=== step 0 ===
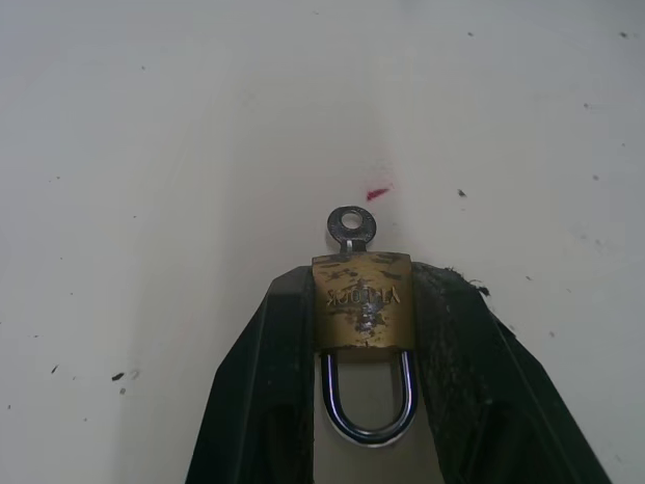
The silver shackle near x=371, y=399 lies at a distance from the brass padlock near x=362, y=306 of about 20 millimeters.
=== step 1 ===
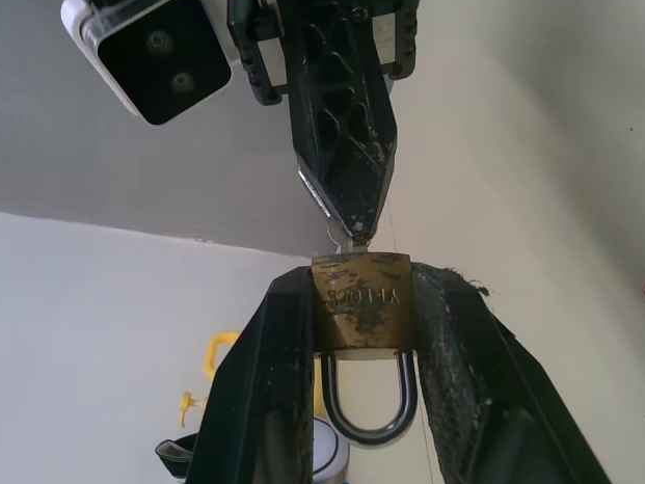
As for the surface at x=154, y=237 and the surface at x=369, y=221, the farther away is the surface at x=154, y=237.
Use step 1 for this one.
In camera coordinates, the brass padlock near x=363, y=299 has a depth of 89 millimeters.
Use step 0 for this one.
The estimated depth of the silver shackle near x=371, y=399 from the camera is 89 millimeters.
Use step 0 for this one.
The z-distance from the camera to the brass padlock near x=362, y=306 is 88 millimeters.
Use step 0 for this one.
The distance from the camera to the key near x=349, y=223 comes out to 111 millimeters.
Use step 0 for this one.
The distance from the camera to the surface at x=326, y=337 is 87 millimeters.
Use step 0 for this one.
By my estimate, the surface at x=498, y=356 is 64 millimeters from the camera.
